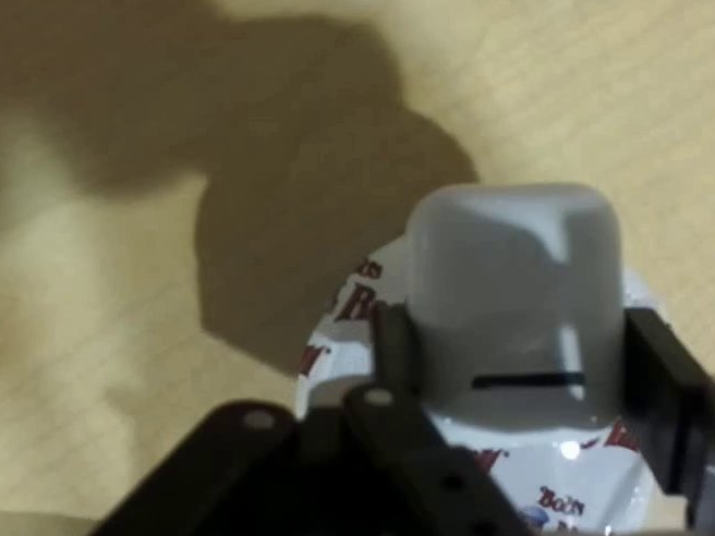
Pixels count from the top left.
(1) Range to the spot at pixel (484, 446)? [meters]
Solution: ~0.159 m.
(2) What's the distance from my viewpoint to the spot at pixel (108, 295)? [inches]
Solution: ~10.8 in.
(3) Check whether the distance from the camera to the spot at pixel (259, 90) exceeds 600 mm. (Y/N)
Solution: N.
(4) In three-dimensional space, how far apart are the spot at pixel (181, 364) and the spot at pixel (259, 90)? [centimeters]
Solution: ~9.8 cm.
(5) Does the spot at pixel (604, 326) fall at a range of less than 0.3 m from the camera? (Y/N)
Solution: Y.
